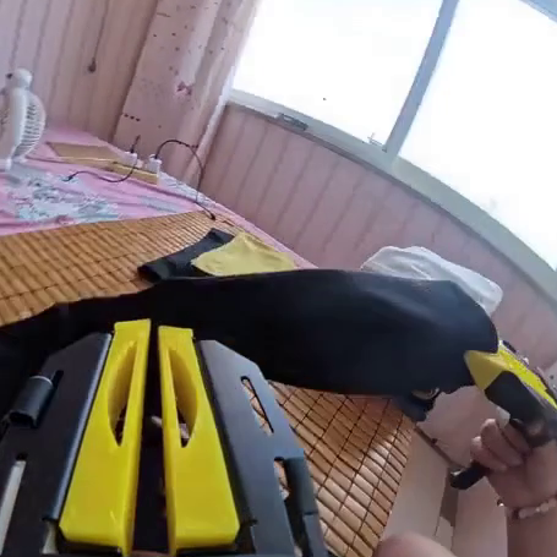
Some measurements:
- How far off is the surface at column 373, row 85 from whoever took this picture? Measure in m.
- Roughly 1.791 m.
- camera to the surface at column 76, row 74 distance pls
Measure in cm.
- Roughly 166.7 cm from the viewpoint.
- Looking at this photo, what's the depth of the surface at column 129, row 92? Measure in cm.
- About 204.3 cm.
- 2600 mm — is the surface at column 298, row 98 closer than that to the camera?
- yes
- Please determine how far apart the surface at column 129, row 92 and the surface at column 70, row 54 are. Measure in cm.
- The distance is about 51.9 cm.
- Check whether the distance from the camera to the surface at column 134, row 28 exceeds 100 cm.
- yes
